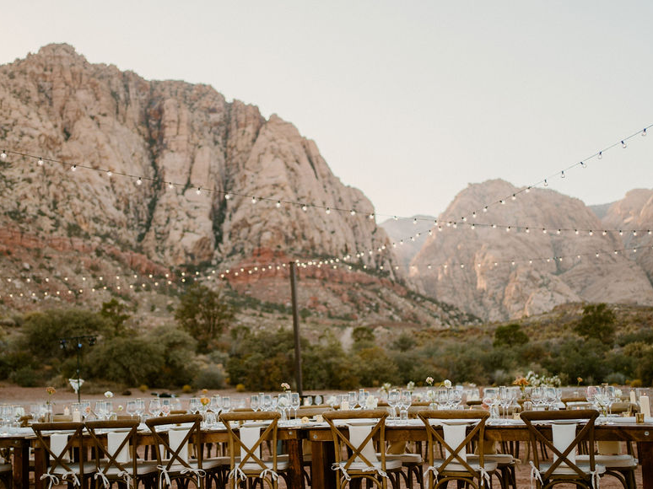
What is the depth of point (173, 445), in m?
5.812
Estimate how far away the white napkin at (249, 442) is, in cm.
569.5
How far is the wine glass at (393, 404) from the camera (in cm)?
613.7
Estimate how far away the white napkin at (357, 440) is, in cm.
534.8
